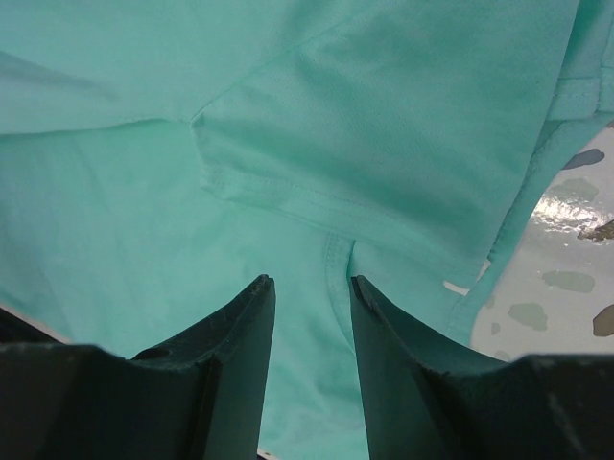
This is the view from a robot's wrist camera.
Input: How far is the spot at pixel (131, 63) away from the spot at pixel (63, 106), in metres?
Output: Best guess: 0.07 metres.
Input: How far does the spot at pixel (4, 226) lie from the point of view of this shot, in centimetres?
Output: It's 36 centimetres away.
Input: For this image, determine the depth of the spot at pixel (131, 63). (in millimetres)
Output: Approximately 216 millimetres.
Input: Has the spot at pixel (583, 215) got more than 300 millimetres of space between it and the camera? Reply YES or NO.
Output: NO
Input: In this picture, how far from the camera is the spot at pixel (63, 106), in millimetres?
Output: Close to 250 millimetres.
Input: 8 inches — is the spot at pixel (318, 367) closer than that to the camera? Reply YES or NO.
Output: NO
